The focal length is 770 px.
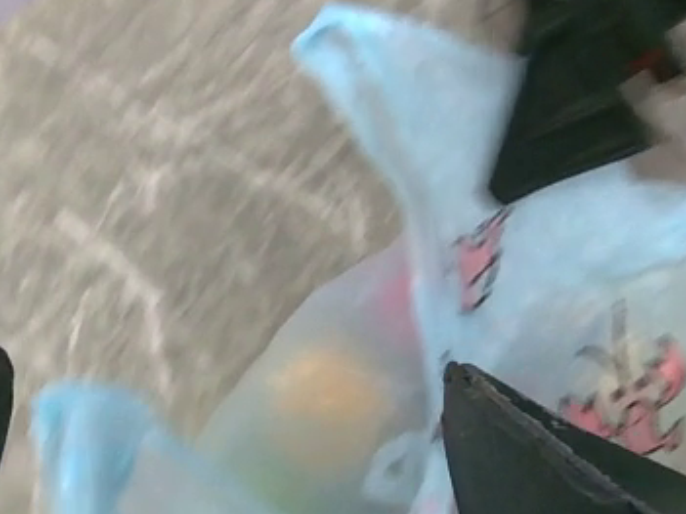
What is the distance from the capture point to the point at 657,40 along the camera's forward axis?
310mm

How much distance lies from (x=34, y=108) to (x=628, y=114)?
42.0 cm

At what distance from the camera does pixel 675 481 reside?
3.64 inches

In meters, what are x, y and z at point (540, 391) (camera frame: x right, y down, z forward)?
(0.089, 0.062, 0.359)

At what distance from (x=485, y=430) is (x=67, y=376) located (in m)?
0.414

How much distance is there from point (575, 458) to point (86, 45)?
56.3cm

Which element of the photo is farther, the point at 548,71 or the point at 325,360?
the point at 325,360

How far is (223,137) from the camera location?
551 mm

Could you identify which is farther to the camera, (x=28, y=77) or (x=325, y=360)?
(x=28, y=77)

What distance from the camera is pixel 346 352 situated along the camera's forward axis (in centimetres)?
42.8

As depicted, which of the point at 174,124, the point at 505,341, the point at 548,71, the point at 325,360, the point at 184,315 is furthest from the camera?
the point at 174,124

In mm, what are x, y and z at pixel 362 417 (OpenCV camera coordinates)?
(10, 84, 404)

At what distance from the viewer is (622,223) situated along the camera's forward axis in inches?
14.42

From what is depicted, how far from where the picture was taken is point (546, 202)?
37.5 cm

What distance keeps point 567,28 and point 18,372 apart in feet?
1.257

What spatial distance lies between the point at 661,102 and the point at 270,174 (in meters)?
0.278

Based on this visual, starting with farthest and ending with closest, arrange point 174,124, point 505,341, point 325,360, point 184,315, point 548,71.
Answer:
point 174,124, point 184,315, point 325,360, point 505,341, point 548,71

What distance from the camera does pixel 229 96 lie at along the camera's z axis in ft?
1.848

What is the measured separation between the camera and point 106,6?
0.592 m

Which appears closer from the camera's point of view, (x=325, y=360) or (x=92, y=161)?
(x=325, y=360)

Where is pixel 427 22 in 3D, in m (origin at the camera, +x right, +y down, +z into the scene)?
(0.061, -0.176, 0.590)

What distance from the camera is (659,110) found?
22.17 inches

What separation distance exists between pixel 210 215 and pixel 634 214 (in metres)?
0.277
